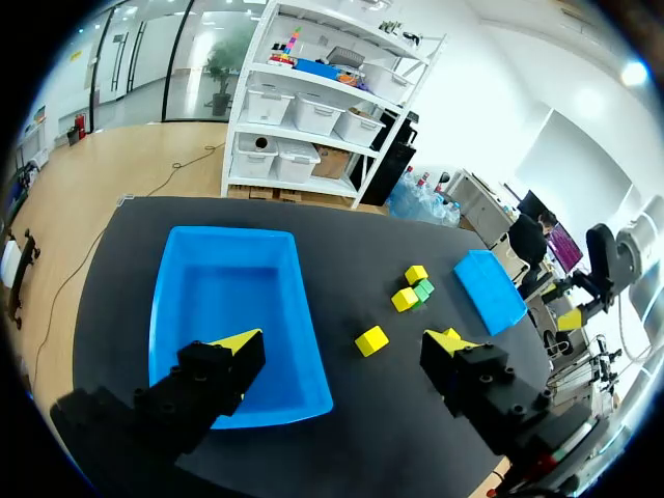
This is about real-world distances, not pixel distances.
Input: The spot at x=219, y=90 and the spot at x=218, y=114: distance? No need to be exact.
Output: about 1 foot
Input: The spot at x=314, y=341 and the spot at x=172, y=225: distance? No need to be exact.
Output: about 1 foot
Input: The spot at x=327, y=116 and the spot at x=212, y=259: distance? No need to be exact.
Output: about 4 feet
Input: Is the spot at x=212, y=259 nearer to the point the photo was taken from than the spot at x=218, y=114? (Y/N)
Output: Y
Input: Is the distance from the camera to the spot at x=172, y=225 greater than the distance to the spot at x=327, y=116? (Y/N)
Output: N
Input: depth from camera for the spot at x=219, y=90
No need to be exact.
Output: about 6 feet
